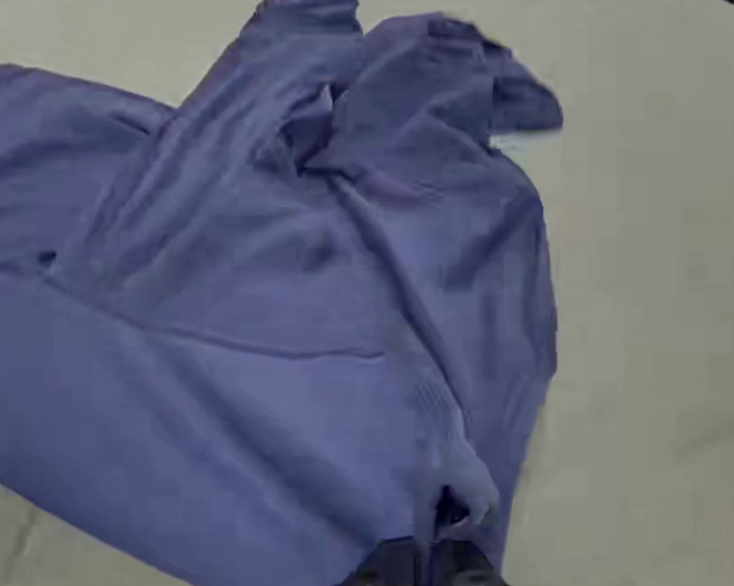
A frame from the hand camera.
Input: Between the spot at [567, 509] and the spot at [631, 330], what's closest to the camera?
Output: The spot at [567, 509].
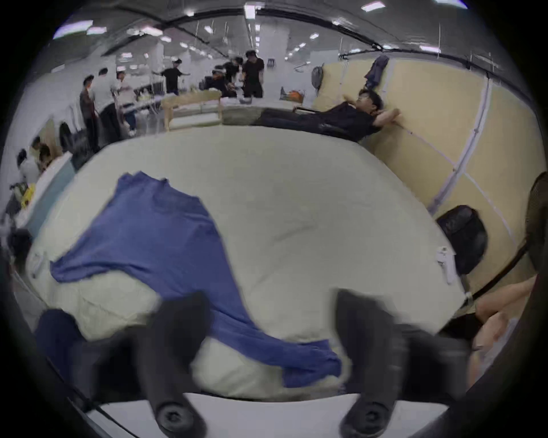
Input: Between the spot at [137, 250] and the spot at [136, 177], what's closest to the camera?
Output: The spot at [137, 250].
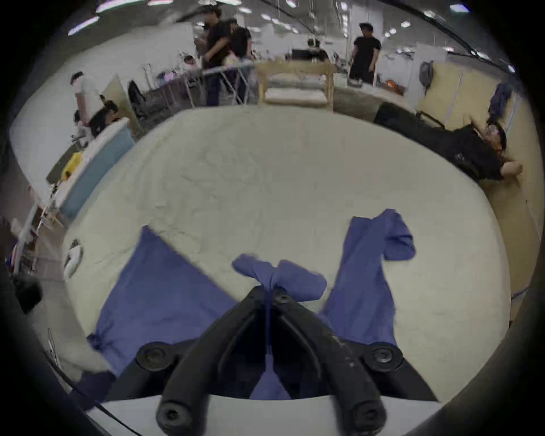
Input: Between the spot at [277, 217] and the spot at [321, 281], what's closest to the camera?
Output: The spot at [321, 281].
